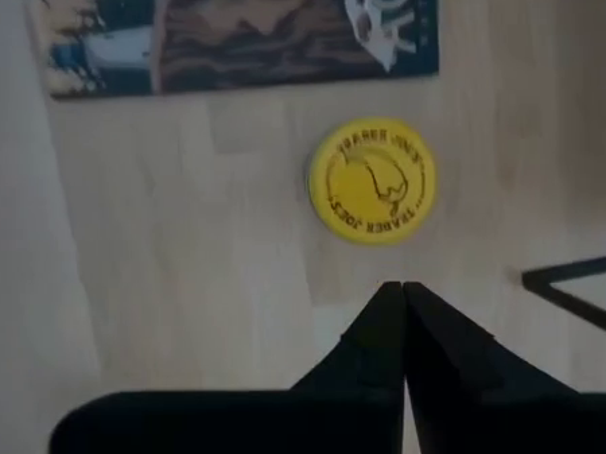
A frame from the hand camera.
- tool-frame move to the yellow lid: left 0.3 centimetres / up 0.0 centimetres / forward 15.8 centimetres
